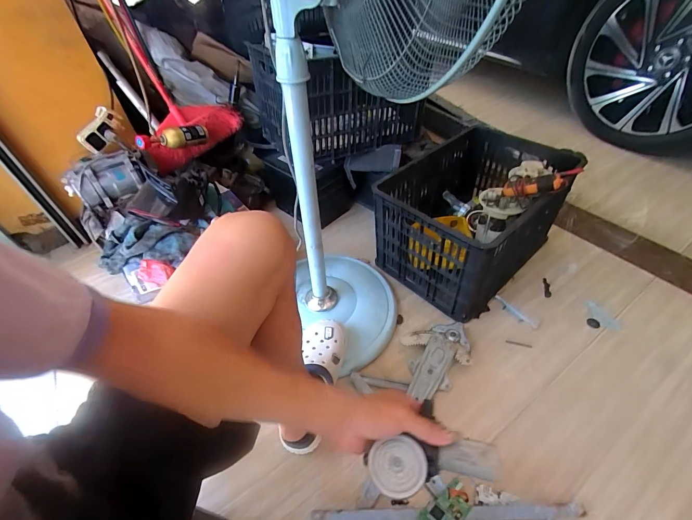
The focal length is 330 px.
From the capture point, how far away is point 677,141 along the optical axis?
1204 mm

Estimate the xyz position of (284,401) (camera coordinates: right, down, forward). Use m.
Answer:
(-0.065, 0.150, 0.347)

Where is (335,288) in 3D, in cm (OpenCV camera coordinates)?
(-2.9, 7.7, 89.4)

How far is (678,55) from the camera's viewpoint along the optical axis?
44.75 inches

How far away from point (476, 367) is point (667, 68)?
4.343 feet

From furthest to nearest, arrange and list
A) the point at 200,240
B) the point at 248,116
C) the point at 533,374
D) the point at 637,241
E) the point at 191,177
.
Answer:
the point at 248,116 → the point at 637,241 → the point at 191,177 → the point at 533,374 → the point at 200,240

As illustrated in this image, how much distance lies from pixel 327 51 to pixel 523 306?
2.854 ft

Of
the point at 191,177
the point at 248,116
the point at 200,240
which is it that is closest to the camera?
the point at 200,240

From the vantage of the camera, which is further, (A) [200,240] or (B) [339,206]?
(B) [339,206]

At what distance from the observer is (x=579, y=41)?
4.660 feet

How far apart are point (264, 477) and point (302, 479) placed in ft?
0.24

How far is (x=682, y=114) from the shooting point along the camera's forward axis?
1.18 m

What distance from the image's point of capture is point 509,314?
0.85 metres

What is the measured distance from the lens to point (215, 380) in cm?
32.8

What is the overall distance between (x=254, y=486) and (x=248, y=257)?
0.49m

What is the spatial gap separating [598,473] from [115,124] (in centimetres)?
144.2

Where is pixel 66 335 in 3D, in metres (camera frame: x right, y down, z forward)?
(-0.196, 0.053, 0.231)

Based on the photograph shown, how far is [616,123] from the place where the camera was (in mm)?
1342

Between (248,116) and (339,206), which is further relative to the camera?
(248,116)

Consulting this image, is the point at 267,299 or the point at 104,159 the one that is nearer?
the point at 267,299

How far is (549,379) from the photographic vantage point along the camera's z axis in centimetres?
71.9

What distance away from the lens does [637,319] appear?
81.3 centimetres

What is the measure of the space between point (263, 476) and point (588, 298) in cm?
88.4
